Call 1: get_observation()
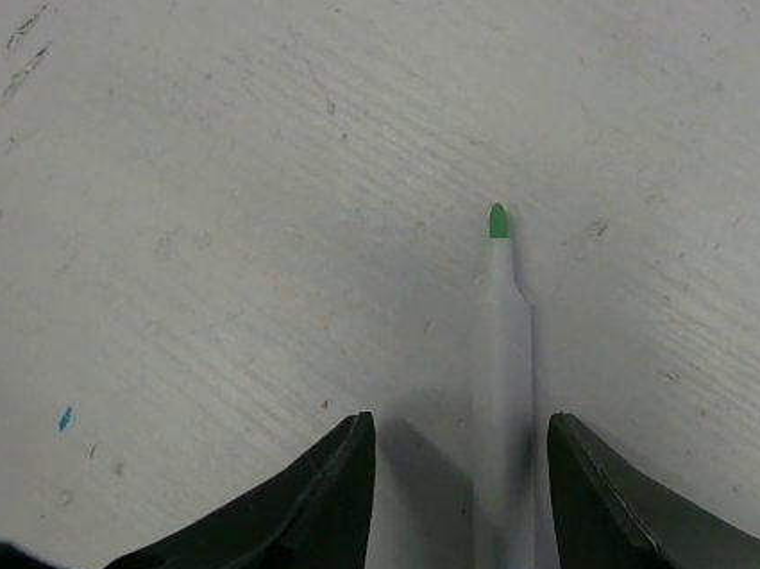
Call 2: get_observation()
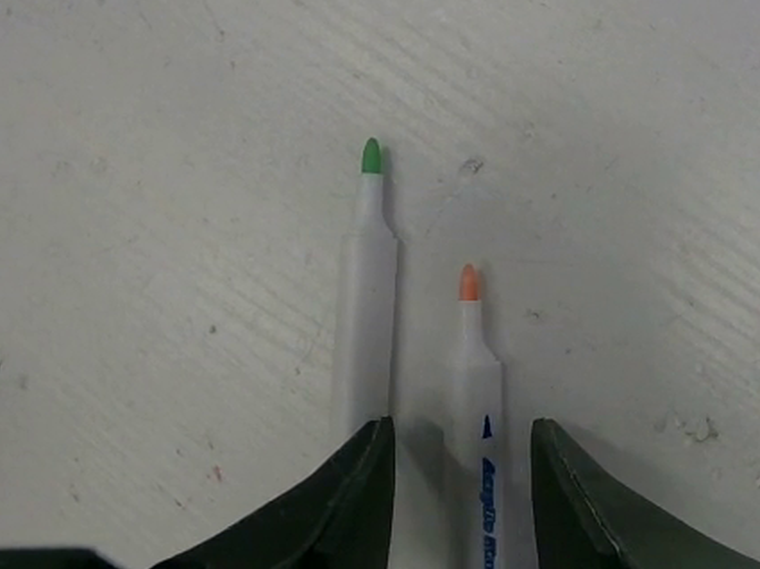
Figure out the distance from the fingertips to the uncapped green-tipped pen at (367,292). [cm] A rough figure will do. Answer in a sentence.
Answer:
The uncapped green-tipped pen at (367,292) sits 3 cm from the gripper's fingertips.
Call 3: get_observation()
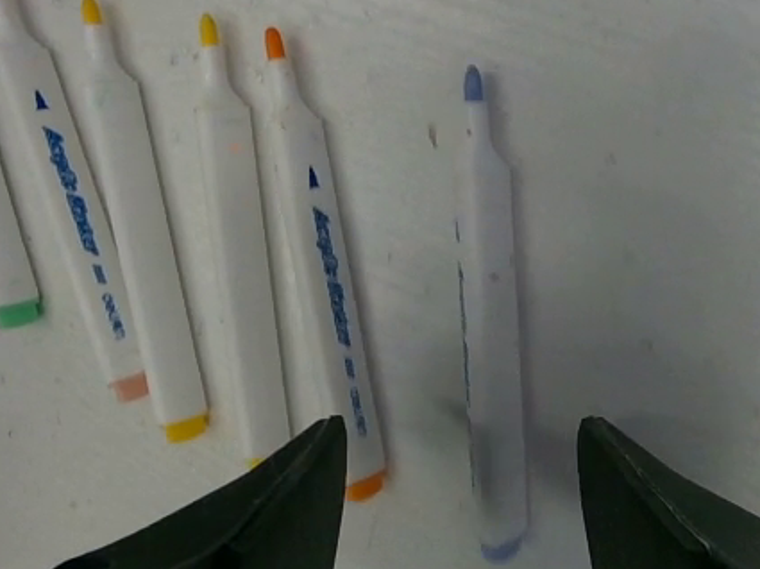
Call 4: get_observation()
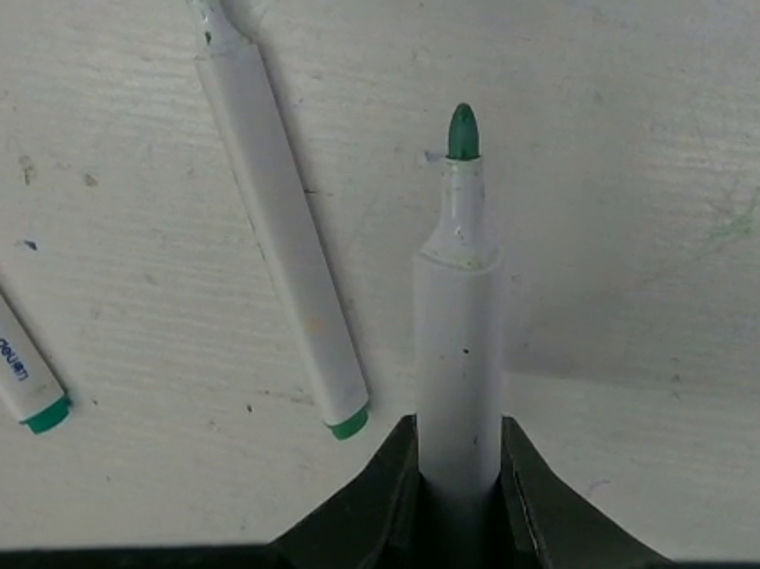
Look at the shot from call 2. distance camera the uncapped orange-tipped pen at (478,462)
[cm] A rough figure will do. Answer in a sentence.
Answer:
In camera coordinates, the uncapped orange-tipped pen at (478,462) has a depth of 15 cm.
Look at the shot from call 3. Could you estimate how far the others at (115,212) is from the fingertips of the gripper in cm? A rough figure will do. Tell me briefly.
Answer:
The others at (115,212) lie roughly 10 cm from the fingertips.
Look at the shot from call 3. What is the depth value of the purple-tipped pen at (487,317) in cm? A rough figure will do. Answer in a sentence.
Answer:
Seen from the camera, the purple-tipped pen at (487,317) lies at a depth of 16 cm.
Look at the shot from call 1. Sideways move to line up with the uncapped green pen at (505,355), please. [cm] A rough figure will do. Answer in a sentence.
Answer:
The left-right offset of the uncapped green pen at (505,355) with respect to the end effector is 1 cm to the right.
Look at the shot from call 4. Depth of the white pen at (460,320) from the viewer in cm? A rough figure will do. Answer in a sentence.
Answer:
The camera sees the white pen at (460,320) at a depth of 10 cm.
